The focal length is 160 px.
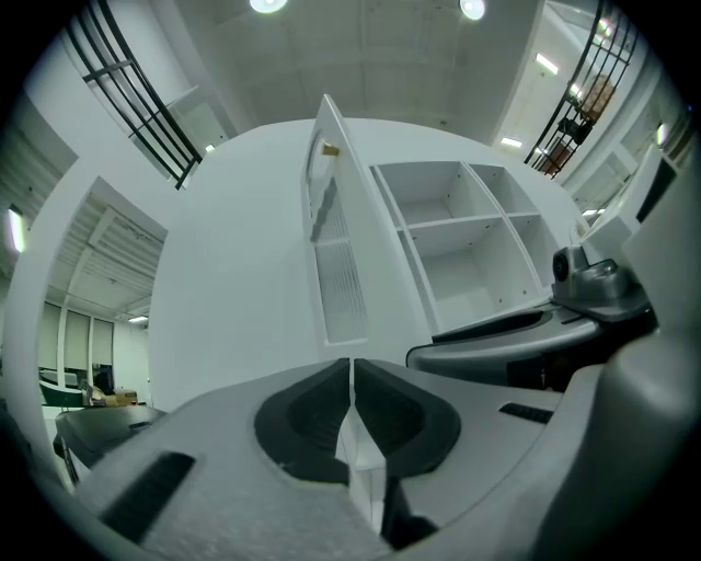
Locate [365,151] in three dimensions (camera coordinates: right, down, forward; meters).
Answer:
(0.102, -0.893, 0.997)

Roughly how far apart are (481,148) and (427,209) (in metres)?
1.18

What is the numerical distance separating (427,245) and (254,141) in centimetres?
200.4

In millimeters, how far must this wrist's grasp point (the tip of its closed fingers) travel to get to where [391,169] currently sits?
694

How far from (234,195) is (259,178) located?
0.703ft

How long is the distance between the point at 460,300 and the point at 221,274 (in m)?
1.13

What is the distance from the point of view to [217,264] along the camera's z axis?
76.9 centimetres

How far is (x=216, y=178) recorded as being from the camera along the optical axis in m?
1.12

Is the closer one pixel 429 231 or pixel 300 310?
pixel 429 231

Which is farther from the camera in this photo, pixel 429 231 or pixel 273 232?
pixel 273 232

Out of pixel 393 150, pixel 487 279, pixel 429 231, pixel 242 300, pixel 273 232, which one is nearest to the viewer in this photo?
pixel 429 231

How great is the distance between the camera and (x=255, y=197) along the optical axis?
0.92 metres

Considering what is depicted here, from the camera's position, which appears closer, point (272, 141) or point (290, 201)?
point (290, 201)

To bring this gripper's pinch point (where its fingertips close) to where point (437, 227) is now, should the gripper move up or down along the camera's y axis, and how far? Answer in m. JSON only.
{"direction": "up", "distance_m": 0.209}

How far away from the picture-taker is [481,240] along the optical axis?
0.57m

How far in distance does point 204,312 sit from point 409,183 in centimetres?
117.9

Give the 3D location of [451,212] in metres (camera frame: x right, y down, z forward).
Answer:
(0.505, -0.332, 0.721)

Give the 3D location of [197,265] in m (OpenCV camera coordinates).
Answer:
(-0.920, -0.076, 0.783)

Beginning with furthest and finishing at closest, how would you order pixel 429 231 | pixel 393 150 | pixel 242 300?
pixel 393 150 → pixel 242 300 → pixel 429 231

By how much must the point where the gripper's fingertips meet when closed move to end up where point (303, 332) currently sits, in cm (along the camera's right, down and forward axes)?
(-19.1, 15.9, 50.5)

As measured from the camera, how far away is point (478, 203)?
537mm

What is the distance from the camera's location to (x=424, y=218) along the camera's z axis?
733 mm

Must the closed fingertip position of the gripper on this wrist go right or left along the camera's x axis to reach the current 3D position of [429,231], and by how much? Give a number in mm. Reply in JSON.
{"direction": "right", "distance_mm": 238}

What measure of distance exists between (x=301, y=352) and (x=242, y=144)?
2187mm

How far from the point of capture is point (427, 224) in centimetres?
44.7

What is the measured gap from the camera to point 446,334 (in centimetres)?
11.2

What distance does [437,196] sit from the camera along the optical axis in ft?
2.44
